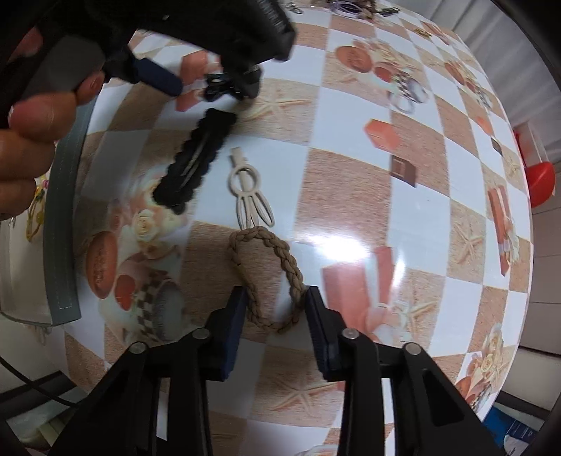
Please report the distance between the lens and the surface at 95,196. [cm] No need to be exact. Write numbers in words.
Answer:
Thirteen centimetres
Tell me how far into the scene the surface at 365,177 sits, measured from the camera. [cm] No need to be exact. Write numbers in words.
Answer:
Fourteen centimetres
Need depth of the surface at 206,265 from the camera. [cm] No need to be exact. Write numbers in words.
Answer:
Thirteen centimetres
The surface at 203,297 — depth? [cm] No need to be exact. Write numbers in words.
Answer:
Thirteen centimetres
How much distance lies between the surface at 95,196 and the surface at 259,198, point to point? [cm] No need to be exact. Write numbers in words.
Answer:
Fourteen centimetres
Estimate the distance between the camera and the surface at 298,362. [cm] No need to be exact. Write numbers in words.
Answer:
Twelve centimetres
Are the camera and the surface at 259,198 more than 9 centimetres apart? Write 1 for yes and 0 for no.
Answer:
1
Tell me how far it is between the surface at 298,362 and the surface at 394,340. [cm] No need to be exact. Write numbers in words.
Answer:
Seven centimetres
